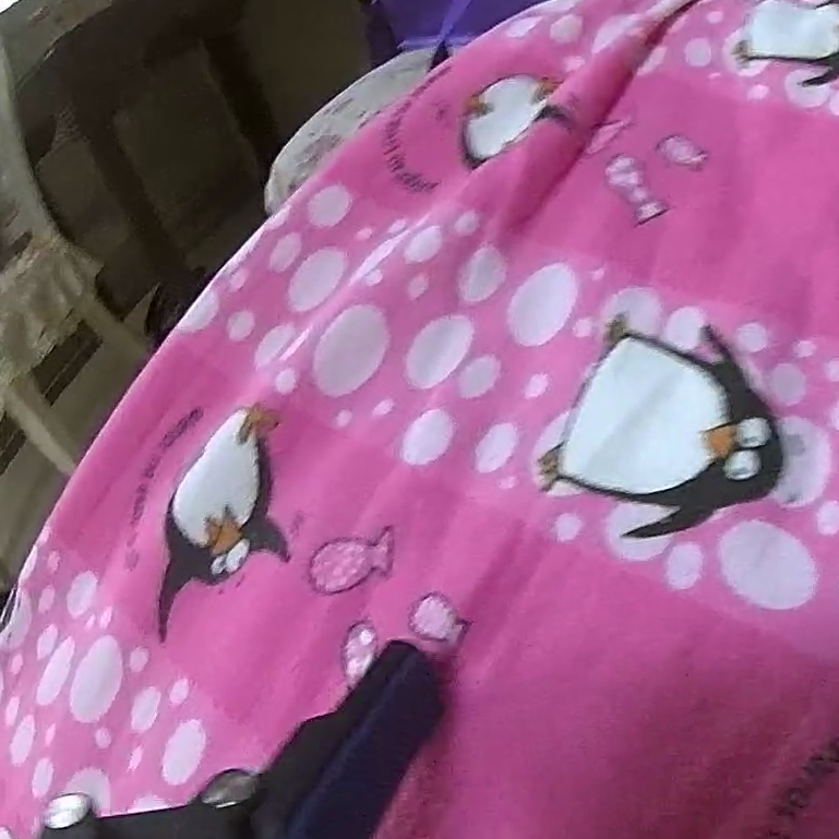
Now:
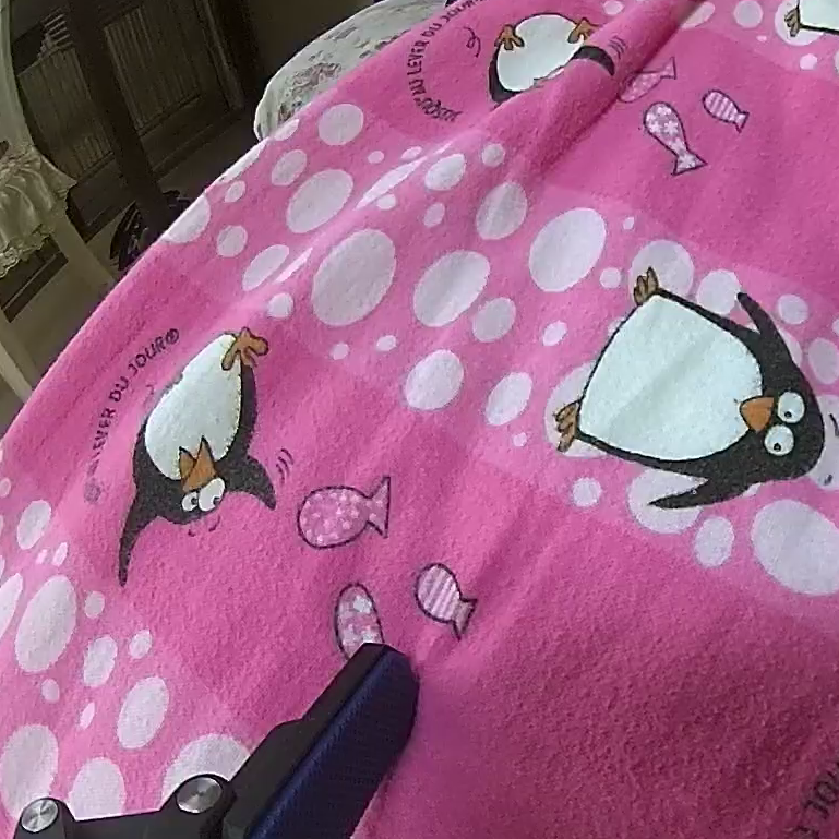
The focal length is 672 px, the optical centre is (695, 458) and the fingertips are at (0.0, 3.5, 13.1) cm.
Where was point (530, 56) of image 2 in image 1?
[499, 120]
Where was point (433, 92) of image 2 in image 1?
[411, 166]
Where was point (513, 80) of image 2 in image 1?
[483, 146]
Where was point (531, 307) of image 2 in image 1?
[513, 361]
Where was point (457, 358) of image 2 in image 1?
[447, 415]
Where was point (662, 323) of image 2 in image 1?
[631, 364]
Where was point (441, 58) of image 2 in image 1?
[414, 133]
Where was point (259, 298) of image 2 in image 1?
[268, 375]
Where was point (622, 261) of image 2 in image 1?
[594, 310]
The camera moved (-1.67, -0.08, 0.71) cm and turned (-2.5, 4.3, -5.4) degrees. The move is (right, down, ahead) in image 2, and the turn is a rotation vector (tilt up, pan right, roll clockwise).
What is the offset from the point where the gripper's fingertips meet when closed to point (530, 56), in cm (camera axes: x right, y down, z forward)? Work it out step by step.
In image 1: (499, 120)
Lens distortion: large, but it mostly cancels out here
With the camera's turn undone = (499, 120) rotated by (2.5, -4.3, 5.4) degrees = (474, 53)
Disparity in x = 474 - 530 = -56 px
Pixels from centre = 474 - 695 = -221 px
Depth = (focal length * move right - pixels from centre * move ahead) / disparity = (672 * (-1.67) - (-221) * 0.71) / (-56) = (-1122.24 - (-156.91)) / (-56) = -965.33 / (-56) = 17.2 cm
Right of the camera ~ -5.0 cm
Down from the camera ~ -12.1 cm
Offset = (right, down, depth) - fingertips = (-5.0, -12.1, 17.2) - (0.0, 3.5, 13.1) = (-5.0, -15.6, 4.1) cm
If I closed now, would that point be between the fingertips? no
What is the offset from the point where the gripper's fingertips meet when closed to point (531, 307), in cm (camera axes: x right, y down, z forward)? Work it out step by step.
In image 1: (513, 361)
Lens distortion: small
With the camera's turn undone = (513, 361) rotated by (2.5, -4.3, 5.4) degrees = (468, 309)
Disparity in x = 468 - 531 = -63 px
Pixels from centre = 468 - 695 = -227 px
Depth = (focal length * move right - pixels from centre * move ahead) / disparity = (672 * (-1.67) - (-227) * 0.71) / (-63) = (-1122.24 - (-161.17)) / (-63) = -961.07 / (-63) = 15.3 cm
Right of the camera ~ -3.8 cm
Down from the camera ~ -3.6 cm
Offset = (right, down, depth) - fingertips = (-3.8, -3.6, 15.3) - (0.0, 3.5, 13.1) = (-3.8, -7.1, 2.2) cm
If I closed now, would that point be between the fingertips? no
